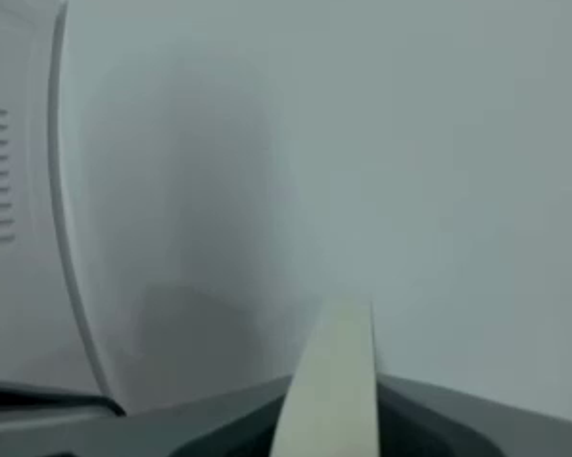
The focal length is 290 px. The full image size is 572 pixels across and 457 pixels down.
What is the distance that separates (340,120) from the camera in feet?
0.667

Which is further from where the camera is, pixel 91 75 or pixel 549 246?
pixel 91 75

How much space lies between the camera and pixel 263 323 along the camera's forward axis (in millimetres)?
234

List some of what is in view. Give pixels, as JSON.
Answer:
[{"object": "handle", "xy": [327, 452]}]

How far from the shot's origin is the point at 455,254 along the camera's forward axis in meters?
0.193

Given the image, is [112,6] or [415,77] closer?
[415,77]

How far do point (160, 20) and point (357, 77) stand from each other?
19.0cm

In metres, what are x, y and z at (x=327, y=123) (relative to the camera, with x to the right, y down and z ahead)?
(0.029, -0.078, 0.206)

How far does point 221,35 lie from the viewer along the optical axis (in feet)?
0.712

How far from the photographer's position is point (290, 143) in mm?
213

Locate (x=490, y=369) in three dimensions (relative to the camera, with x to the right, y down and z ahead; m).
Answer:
(0.173, 0.124, 0.195)

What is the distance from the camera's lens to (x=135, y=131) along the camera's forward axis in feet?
0.797

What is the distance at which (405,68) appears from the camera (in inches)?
7.39

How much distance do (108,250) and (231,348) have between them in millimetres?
148

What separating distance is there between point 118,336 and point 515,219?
378 mm

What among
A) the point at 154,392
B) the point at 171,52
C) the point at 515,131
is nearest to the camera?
the point at 515,131

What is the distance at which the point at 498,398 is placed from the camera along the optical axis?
195 mm

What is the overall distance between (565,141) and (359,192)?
0.587 feet
